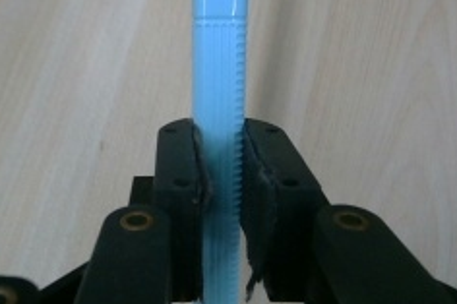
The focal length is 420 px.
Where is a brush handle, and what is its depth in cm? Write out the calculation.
Position in the image: (219, 182)
Edge pixels: (192, 115), (243, 115)
Apparent span = 243 − 192 = 51 px
Actual span ≈ 1.0 cm
Distance from the camera = focal length × actual span / apparent span = 420 × 1.0 / 51 = 8.2 cm
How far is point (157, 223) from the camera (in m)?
0.062
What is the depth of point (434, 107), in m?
0.180
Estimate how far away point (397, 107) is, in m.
0.180
